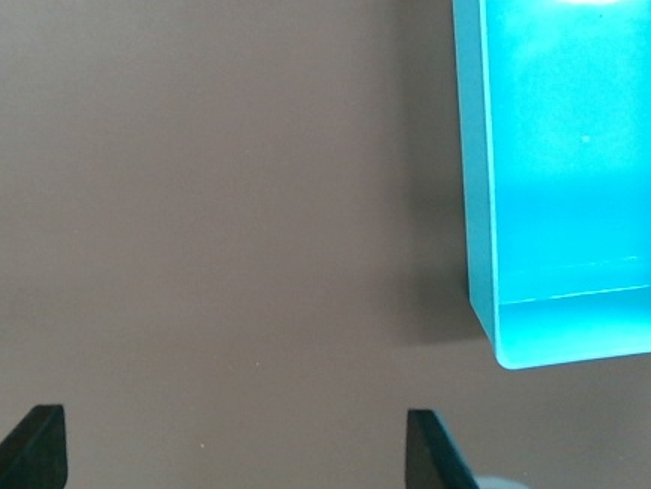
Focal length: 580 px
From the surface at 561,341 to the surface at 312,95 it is 30cm.
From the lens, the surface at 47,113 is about 50cm away.
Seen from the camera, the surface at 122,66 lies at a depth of 49cm.
